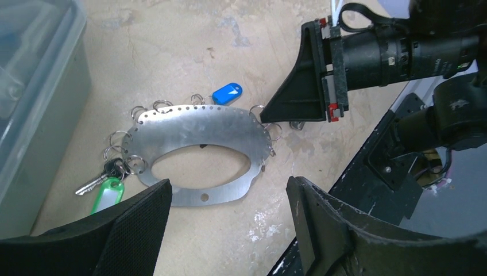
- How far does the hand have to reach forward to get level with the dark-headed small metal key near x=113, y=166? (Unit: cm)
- 7.4 cm.
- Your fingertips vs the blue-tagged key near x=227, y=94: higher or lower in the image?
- Lower.
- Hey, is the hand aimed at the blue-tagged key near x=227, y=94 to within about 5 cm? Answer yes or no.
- No.
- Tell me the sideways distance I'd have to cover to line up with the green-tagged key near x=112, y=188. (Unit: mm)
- 132 mm left.
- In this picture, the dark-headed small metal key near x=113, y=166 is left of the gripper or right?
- Left.
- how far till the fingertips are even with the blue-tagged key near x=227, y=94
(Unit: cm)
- 18.2 cm.
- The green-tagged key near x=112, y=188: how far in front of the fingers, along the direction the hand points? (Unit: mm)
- 52 mm.
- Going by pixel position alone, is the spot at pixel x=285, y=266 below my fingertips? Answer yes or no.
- Yes.
